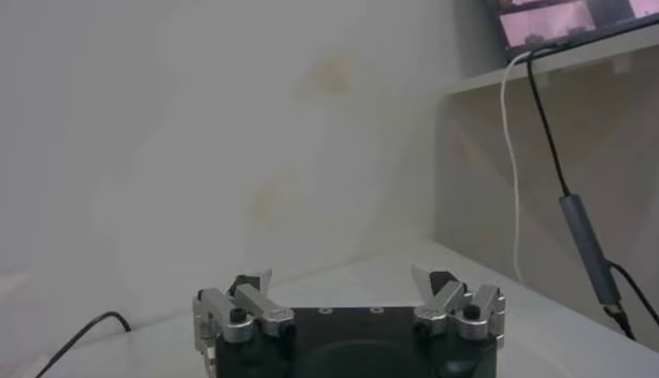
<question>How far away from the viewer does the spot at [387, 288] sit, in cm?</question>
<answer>Approx. 49.3cm.</answer>
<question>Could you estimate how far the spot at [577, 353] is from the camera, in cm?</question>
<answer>Approx. 30.5cm.</answer>
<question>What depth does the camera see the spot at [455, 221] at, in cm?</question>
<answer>Approx. 63.1cm.</answer>
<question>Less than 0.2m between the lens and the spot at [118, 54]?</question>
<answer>No.</answer>
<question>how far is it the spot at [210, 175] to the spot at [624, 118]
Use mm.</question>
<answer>Approx. 750mm.</answer>
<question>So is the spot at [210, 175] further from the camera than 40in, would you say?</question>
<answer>No.</answer>
